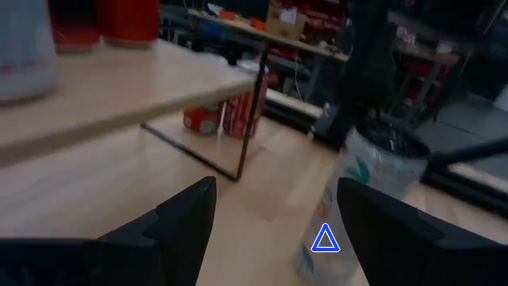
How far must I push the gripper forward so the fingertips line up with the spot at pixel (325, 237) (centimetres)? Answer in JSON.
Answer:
{"estimate_cm": 8.0}
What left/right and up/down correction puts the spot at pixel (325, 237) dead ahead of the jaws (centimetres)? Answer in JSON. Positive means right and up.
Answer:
{"right_cm": 4.9, "up_cm": -9.2}
